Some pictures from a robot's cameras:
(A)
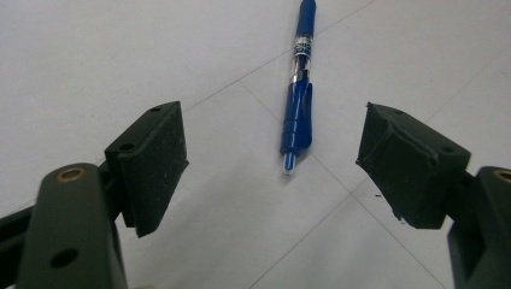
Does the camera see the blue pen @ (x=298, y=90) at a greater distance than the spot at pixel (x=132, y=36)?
no
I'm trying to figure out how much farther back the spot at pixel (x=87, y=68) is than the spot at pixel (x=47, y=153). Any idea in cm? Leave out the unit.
2.8
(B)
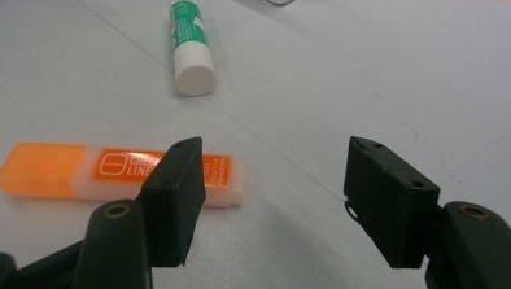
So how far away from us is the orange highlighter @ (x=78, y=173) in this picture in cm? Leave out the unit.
13.1
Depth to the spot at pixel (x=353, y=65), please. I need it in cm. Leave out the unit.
21.5
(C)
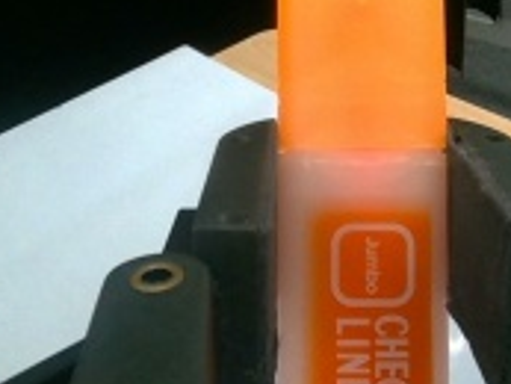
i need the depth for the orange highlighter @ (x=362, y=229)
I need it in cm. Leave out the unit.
8.1
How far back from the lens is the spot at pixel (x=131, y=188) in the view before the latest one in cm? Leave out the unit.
13.1
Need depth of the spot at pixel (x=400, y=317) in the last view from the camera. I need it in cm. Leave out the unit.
8.1
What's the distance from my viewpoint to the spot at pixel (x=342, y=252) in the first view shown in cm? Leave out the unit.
11.9
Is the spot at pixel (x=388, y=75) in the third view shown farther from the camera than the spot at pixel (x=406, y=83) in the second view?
no
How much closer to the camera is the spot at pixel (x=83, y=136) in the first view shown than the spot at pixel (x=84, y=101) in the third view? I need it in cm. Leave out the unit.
38.5
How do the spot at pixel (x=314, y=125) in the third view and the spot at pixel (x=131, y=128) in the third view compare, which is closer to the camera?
spot at pixel (x=314, y=125) in the third view
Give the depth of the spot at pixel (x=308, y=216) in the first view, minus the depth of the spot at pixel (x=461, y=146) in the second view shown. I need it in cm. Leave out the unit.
-4.8
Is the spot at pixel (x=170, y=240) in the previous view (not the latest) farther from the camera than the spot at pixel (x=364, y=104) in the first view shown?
no
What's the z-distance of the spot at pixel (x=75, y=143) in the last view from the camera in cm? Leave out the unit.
48.2
